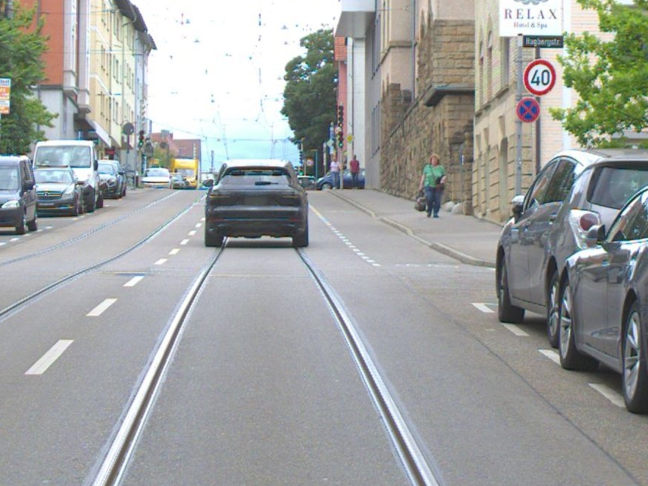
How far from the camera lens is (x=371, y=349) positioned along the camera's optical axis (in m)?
19.1

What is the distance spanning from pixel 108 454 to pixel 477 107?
213 feet

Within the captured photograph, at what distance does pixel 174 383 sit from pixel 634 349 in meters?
2.97

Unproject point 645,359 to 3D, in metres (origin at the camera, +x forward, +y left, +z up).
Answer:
(15.38, -1.95, -0.70)

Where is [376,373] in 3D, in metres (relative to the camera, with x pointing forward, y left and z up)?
(17.10, -0.36, -0.88)

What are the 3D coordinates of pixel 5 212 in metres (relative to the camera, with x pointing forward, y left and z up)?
(54.45, 6.89, 0.66)

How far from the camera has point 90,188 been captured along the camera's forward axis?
239ft

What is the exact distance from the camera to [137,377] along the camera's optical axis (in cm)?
1678

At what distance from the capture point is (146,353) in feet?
60.9

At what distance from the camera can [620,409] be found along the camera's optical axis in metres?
15.4

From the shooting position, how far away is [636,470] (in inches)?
487

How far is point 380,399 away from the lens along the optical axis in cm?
1540

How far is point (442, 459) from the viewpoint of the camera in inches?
489

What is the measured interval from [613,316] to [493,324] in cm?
551

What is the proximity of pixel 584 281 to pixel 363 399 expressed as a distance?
3340 millimetres

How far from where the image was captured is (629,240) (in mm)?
17210
